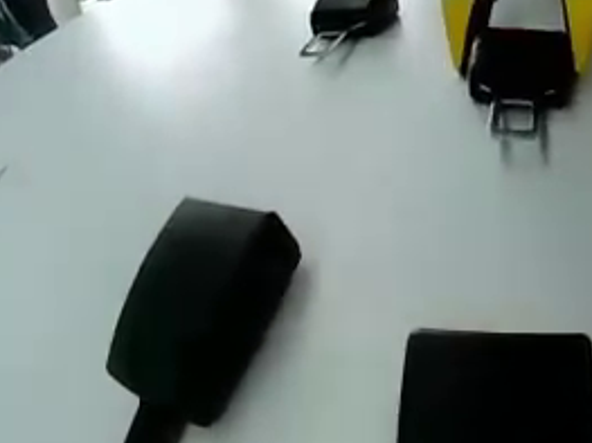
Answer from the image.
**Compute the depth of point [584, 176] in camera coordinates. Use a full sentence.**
Measured from the camera, point [584, 176] is 6.4 inches away.

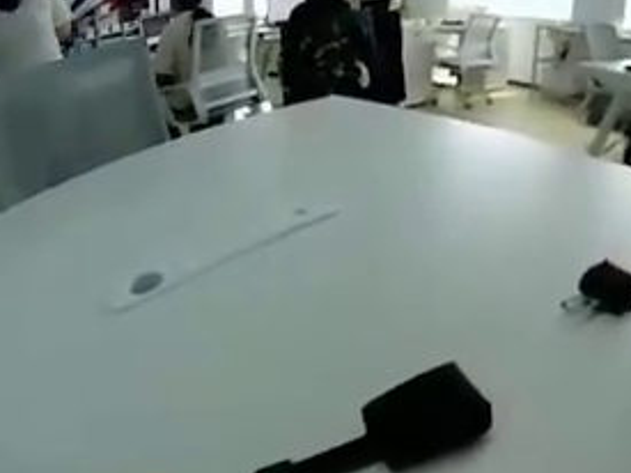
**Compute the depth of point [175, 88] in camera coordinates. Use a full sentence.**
Measured from the camera, point [175, 88] is 99.0 inches away.

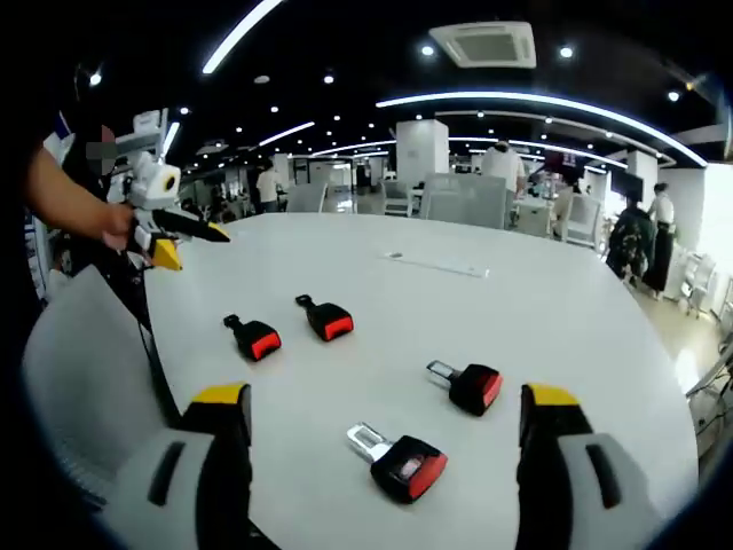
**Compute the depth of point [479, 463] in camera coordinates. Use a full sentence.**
Measured from the camera, point [479, 463] is 6.0 inches away.

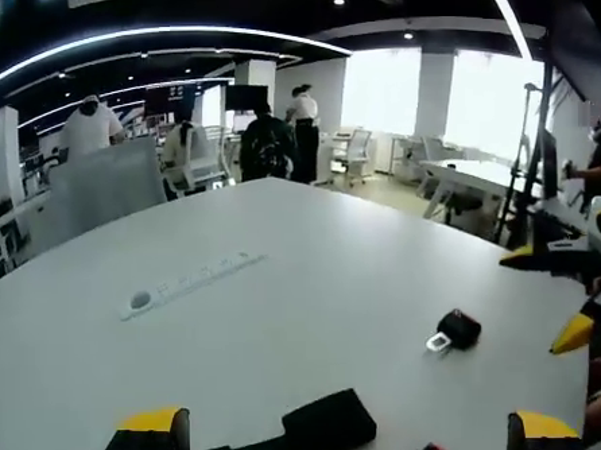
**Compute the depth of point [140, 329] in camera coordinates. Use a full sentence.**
Measured from the camera, point [140, 329] is 13.4 inches away.

